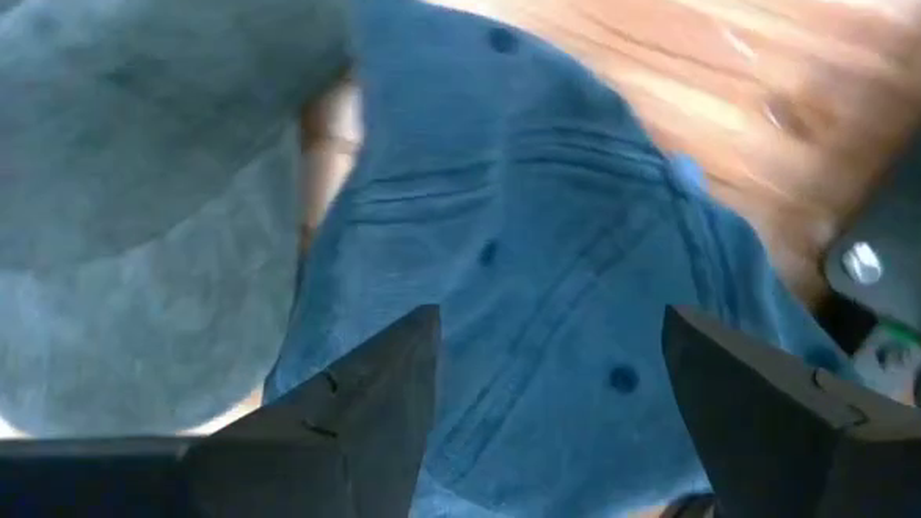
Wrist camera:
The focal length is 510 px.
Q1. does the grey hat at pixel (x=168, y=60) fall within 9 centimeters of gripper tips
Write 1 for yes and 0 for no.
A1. 0

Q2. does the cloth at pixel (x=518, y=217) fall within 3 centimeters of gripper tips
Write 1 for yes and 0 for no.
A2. 0

